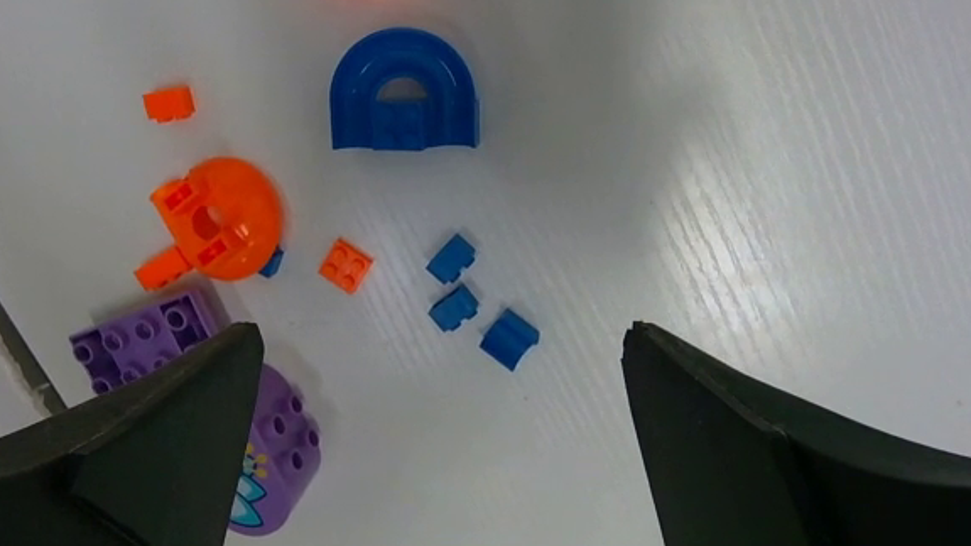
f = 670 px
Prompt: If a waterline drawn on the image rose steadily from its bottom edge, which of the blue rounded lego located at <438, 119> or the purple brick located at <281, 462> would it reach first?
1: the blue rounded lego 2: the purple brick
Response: 2

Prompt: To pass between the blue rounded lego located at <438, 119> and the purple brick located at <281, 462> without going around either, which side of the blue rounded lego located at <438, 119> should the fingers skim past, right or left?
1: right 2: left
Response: 2

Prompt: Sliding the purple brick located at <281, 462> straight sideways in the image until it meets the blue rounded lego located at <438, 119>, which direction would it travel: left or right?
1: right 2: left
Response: 1

